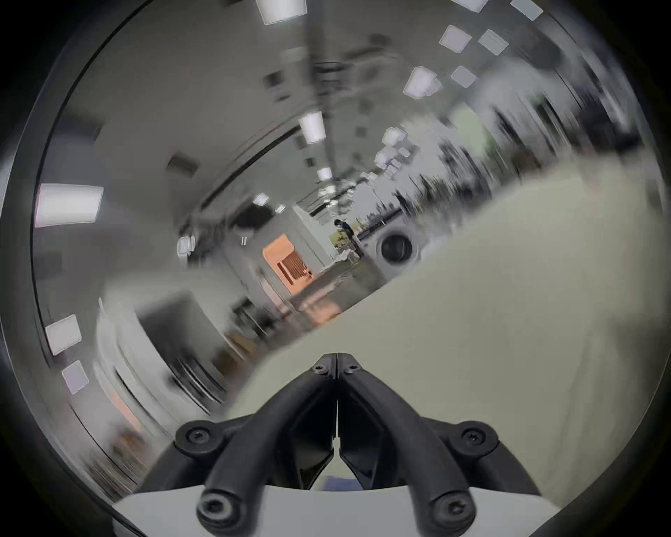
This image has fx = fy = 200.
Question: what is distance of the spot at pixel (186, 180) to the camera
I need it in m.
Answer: 4.61

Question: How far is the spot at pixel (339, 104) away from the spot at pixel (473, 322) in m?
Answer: 8.57

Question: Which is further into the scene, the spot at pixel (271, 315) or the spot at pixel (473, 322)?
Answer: spot at pixel (271, 315)

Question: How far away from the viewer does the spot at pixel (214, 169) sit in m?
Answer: 5.13

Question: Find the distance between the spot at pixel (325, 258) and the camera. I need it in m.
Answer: 7.13

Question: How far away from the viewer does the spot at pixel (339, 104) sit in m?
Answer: 5.93

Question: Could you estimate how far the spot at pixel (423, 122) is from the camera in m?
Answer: 5.51

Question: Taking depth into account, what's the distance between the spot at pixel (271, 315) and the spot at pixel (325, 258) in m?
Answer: 2.78

